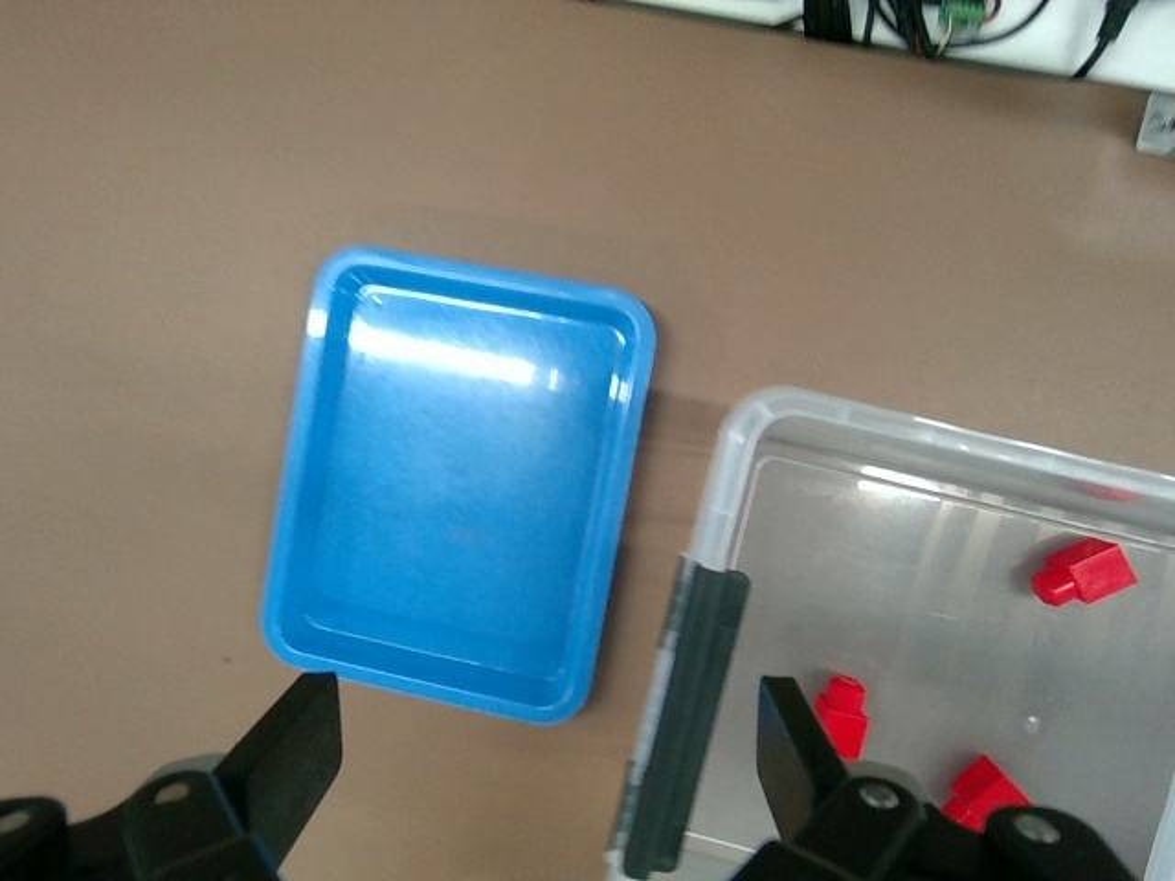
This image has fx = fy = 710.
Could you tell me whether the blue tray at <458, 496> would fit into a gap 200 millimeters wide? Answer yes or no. no
